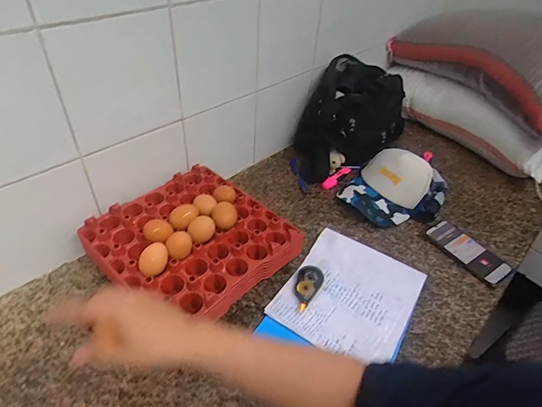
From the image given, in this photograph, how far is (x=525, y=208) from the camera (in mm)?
906

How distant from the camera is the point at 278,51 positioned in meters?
0.82

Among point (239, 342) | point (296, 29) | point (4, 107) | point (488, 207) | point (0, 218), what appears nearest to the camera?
point (239, 342)

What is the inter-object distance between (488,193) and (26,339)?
3.447ft

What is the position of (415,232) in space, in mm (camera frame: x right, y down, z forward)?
(321, 65, 813)

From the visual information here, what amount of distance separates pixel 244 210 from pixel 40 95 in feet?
1.24

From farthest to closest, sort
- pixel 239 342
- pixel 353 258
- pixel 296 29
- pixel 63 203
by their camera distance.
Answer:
pixel 296 29
pixel 353 258
pixel 63 203
pixel 239 342

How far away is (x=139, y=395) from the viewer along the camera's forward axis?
52.8 cm

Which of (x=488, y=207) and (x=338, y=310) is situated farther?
(x=488, y=207)

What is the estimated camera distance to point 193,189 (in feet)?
2.42

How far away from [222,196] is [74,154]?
258mm

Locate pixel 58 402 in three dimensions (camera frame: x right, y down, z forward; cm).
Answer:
(-29.8, 27.8, 51.3)

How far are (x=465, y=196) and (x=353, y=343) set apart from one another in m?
0.55

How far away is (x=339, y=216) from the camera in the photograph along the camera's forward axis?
2.739 ft

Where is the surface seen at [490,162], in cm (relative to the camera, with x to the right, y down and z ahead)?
(61.9, -11.5, 103.6)

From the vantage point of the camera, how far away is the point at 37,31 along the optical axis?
0.48m

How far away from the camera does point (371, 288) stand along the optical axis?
0.67 meters

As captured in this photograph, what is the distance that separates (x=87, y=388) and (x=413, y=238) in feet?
2.17

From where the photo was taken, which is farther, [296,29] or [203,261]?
[296,29]

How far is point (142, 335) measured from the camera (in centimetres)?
36.6

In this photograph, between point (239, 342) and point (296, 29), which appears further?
point (296, 29)

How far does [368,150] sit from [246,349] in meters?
0.69

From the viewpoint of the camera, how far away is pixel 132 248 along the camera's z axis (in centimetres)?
62.8
